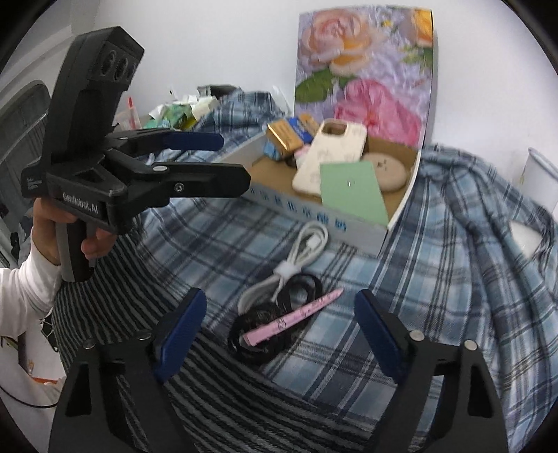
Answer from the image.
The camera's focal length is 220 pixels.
* **point column 369, row 277/point column 298, row 162 farther from lens:** Point column 298, row 162
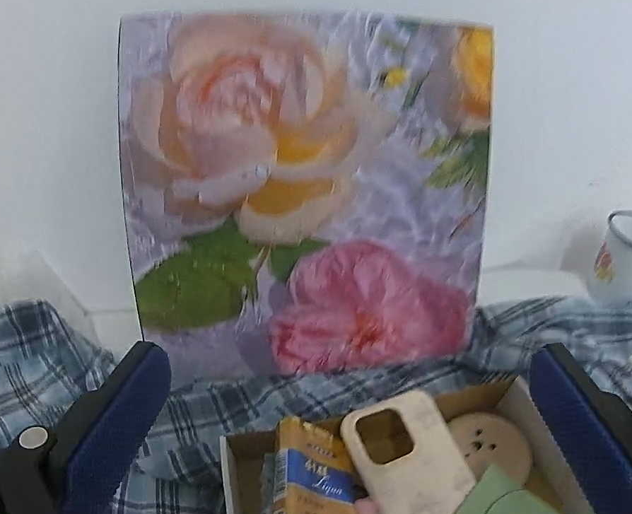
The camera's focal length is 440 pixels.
* **point column 131, row 31/point column 47, row 167 farther from lens:** Point column 47, row 167
